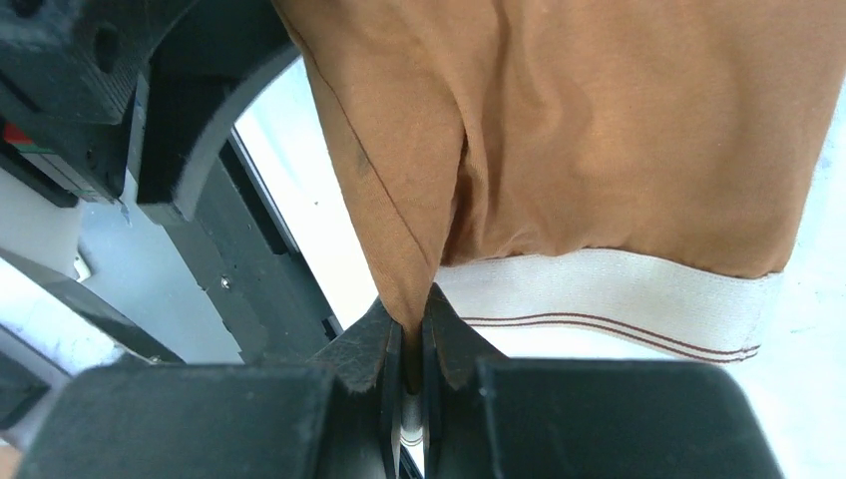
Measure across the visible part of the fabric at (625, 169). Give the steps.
True size ≈ 13.9 cm
Opposite edges: (335, 169), (811, 169)
Size in pixels = 811 - 335 = 476 px
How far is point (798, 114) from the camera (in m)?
0.121
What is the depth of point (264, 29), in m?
0.137
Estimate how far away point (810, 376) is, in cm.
14.7
